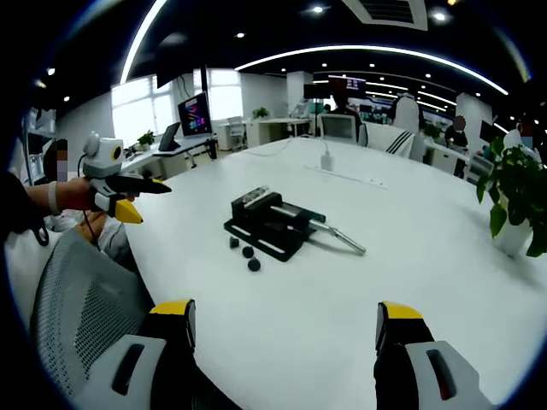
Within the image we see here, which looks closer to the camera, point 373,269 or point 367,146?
point 373,269

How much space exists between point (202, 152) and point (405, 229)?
13.655ft

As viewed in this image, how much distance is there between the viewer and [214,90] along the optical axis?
3655 mm

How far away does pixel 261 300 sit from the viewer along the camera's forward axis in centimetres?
20.3

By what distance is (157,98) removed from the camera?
2.863 meters

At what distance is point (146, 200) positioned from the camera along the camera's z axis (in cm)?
47.5

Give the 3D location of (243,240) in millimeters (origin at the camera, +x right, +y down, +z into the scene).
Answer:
(-66, 41, 301)

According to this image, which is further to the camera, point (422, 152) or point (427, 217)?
point (422, 152)

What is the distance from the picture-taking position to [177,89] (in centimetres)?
309.2

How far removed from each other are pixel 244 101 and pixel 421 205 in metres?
5.336

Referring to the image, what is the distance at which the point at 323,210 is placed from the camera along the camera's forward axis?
1.211ft

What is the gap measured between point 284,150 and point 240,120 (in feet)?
12.589

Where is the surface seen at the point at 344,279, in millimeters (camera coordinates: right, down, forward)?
(83, 84, 221)

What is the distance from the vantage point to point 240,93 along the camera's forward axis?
4.170 m

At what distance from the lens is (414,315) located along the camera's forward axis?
6.9cm

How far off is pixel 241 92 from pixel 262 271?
17.882 feet

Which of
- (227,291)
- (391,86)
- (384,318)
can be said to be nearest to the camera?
(384,318)

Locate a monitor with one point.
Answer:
(196, 114)
